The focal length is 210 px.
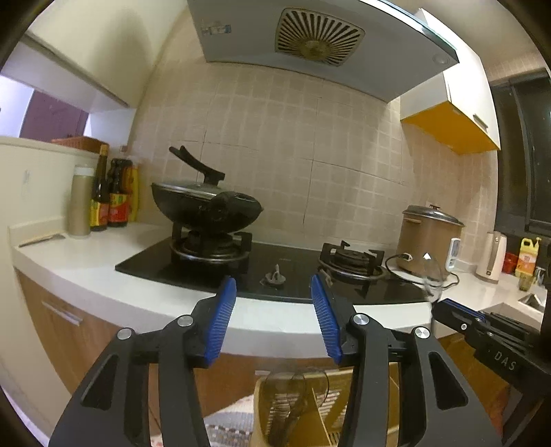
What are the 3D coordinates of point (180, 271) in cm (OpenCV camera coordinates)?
(-18.9, 8.6, 38.5)

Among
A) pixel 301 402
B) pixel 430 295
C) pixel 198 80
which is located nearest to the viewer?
pixel 301 402

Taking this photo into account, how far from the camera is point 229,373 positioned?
10.96 inches

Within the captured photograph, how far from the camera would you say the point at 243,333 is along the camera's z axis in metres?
0.254

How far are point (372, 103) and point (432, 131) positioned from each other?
0.376m

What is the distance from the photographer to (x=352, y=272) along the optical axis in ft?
1.751

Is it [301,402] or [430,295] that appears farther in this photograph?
[430,295]

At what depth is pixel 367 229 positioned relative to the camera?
90.1 cm

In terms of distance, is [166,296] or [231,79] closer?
[166,296]

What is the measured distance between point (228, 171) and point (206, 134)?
0.607 feet

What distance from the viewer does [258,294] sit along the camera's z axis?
351mm

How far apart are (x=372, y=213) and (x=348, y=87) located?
2.015ft

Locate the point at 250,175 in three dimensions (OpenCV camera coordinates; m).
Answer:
(-0.100, -0.206, 0.815)

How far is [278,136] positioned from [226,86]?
32.9 cm

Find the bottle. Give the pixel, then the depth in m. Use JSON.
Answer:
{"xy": [99, 193], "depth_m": 0.482}

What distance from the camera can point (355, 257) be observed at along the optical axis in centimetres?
57.9

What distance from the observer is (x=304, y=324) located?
286mm

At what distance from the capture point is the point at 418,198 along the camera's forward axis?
2.995ft

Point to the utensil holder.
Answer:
[266, 413]
